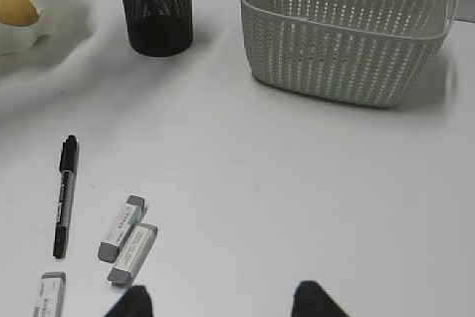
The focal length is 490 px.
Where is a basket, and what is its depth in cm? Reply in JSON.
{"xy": [361, 52], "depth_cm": 43.6}
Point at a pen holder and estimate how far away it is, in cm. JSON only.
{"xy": [158, 24], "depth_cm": 52.2}
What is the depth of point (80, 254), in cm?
38.2
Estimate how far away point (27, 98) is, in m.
0.498
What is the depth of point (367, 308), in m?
0.353
